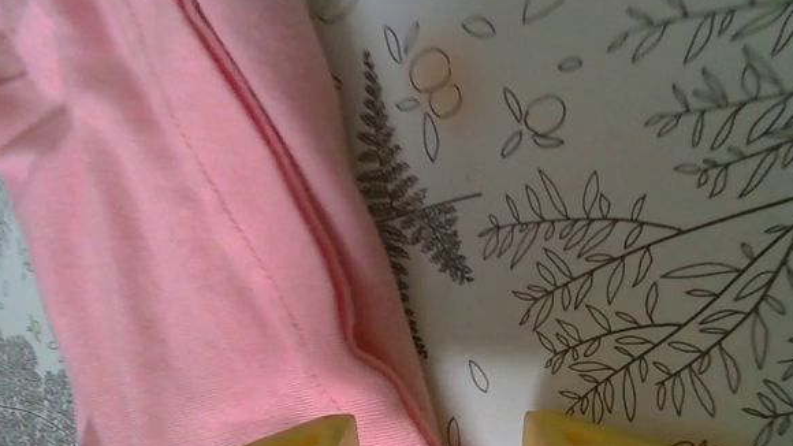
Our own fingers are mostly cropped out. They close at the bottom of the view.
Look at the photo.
[INFO] the pink cloth near (219,294) depth along approach from the fingertips: 1.2 inches.
[INFO] the pink cloth near (219,294) lateral offset relative to the gripper: Left by 1.9 inches.
[INFO] vertical error from the tool axis to the pink cloth near (219,294), wrist view: Up by 0.4 inches.
